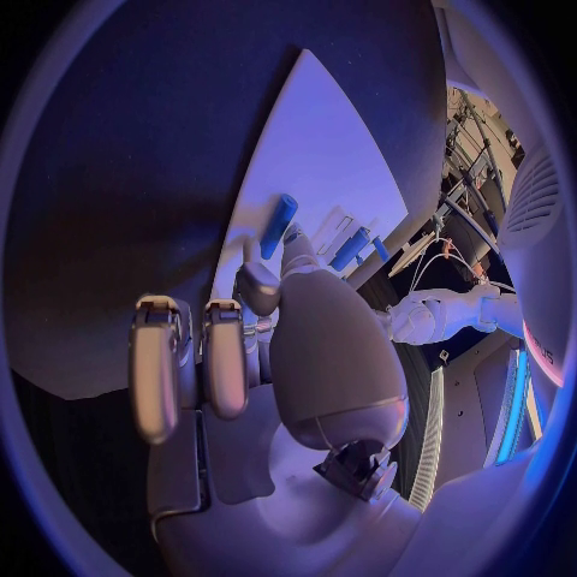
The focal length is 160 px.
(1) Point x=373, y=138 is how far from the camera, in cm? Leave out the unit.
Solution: 11.1
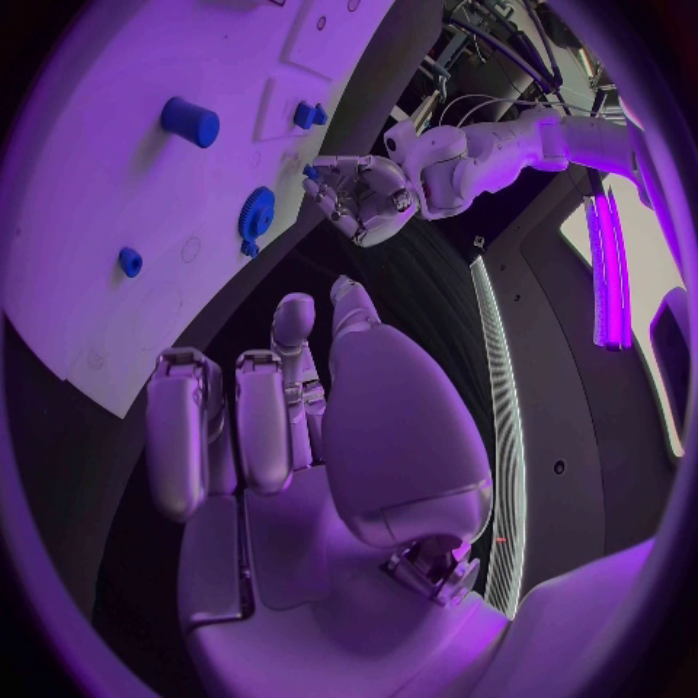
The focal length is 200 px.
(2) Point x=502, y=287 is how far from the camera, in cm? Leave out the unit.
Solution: 237.7
